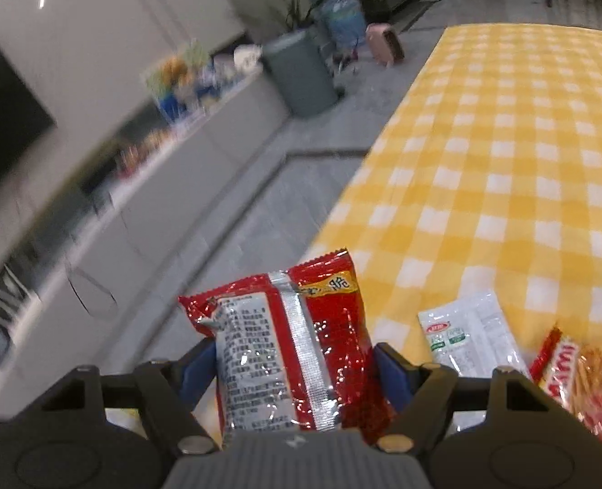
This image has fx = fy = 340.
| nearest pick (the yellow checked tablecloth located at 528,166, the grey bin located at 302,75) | The yellow checked tablecloth |
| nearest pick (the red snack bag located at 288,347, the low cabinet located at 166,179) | The red snack bag |
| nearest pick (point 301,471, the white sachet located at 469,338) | Point 301,471 |
